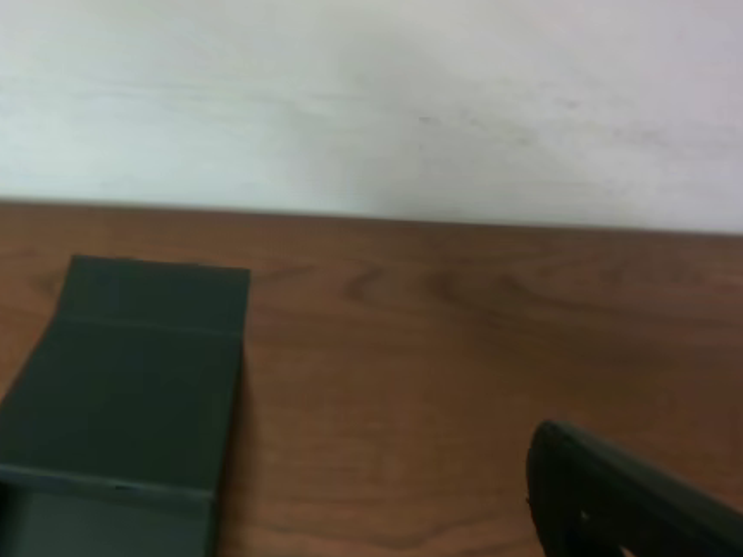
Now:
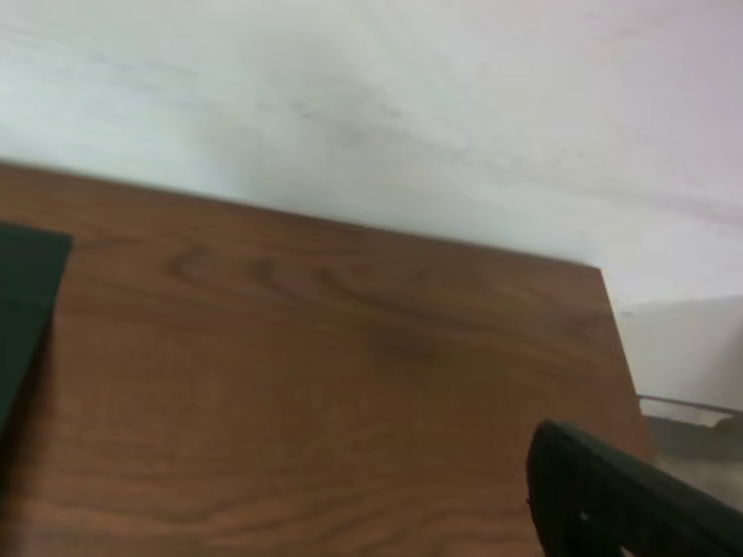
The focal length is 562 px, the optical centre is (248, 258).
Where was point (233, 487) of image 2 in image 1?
[446, 509]
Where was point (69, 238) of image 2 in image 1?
[248, 273]
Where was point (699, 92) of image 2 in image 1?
out of view
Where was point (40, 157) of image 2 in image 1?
[210, 200]
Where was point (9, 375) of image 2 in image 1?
[217, 407]
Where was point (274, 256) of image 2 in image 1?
[450, 268]
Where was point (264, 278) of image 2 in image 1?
[443, 292]
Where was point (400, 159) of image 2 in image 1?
[580, 151]
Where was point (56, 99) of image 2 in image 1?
[224, 144]
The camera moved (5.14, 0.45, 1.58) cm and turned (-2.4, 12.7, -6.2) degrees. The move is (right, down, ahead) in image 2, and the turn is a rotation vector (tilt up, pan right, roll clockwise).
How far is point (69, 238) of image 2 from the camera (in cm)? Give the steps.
Same point in image 1: (248, 273)
Lens distortion: small
Corrected for the turn = (248, 273) rotated by (2.4, -12.7, 6.2) degrees = (121, 243)
Parallax in x = 121 − 69 = 52 px
Pixels from centre = 121 − 248 = -127 px
Depth = (focal length × move right − pixels from centre × move ahead) ÷ parallax = (562 × 5.14 − (-127) × 1.58) ÷ 52 = (2888.68 − (-200.66)) ÷ 52 = 3089.34 ÷ 52 = 59.4 cm
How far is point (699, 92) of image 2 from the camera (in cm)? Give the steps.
Same point in image 1: out of view, so can't triangulate
Depth ≈ 50.4 cm
